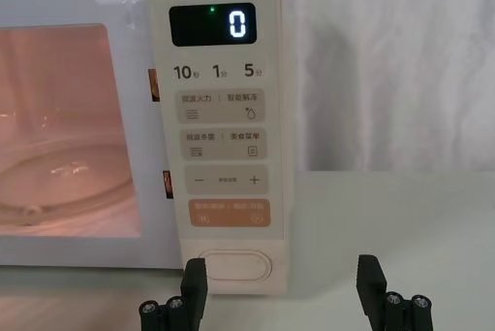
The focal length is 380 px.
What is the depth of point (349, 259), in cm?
35.7
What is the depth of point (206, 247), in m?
0.287
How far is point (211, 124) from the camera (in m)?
0.253
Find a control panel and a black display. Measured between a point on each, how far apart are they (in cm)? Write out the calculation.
Control panel: at (219, 114), depth ≈ 25.0 cm
Black display: at (213, 25), depth ≈ 23.1 cm
Offset in the image plane ≈ 5.2 cm
Depth offset = 25.0 − 23.1 = 1.9 cm
Total distance = √(offset in the image plane² + depth offset²) = √(5.2² + 1.9²) = 5.5 cm
